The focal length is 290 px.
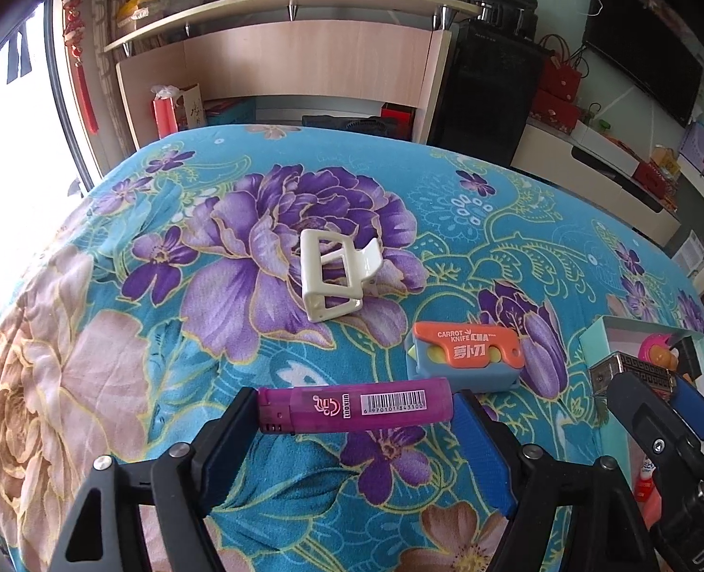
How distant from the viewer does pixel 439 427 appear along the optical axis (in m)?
0.137

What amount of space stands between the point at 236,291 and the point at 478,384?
0.518 feet

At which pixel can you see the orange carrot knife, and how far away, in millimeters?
(467, 351), 148 millimeters

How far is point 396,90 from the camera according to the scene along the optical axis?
1.089m

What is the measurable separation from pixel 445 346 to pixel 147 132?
1456 millimetres

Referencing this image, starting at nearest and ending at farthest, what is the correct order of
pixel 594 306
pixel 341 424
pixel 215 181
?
pixel 341 424
pixel 594 306
pixel 215 181

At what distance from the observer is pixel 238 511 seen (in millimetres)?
100

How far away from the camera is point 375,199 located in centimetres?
25.4

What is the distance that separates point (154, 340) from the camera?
0.152m

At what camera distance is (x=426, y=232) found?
0.760 feet

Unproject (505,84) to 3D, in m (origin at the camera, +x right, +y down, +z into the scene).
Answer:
(0.577, -0.791, 0.813)

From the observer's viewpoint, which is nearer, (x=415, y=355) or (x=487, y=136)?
(x=415, y=355)

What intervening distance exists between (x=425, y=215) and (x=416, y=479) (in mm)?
204

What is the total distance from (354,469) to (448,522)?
57mm

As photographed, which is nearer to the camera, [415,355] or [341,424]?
[341,424]

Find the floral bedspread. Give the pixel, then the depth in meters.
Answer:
(109, 356), 0.138 meters

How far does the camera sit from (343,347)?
0.164 meters

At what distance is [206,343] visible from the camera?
0.511ft

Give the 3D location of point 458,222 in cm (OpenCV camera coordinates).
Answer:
(9.4, -5.7, 24.2)
